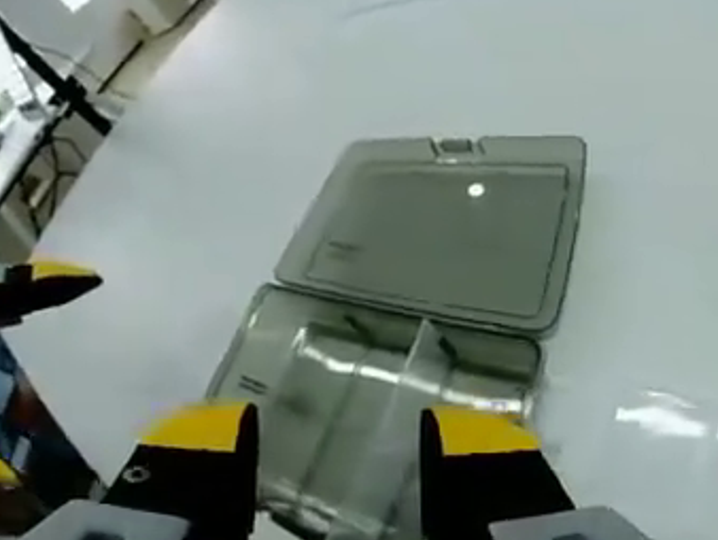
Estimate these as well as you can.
[request] How far into the scene is point x=243, y=128, counting from the camera?
[reply] ~46.4cm
[request] Depth estimate for point x=292, y=22, please.
[reply] ~56.8cm
[request] Tell me which of point x=417, y=481 and point x=612, y=460 is more distant from the lens.
[reply] point x=417, y=481
[request] Let me know the depth of point x=423, y=266.
[reply] ~23.8cm
[request] Distance from camera to point x=387, y=330: does it exceed 10cm?
[reply] yes
[request] From the camera's point of view, is point x=716, y=239 more than 11cm away?
[reply] yes
[request] What's the length of the vector from point x=387, y=330 to point x=417, y=481?
[reply] ~8.2cm
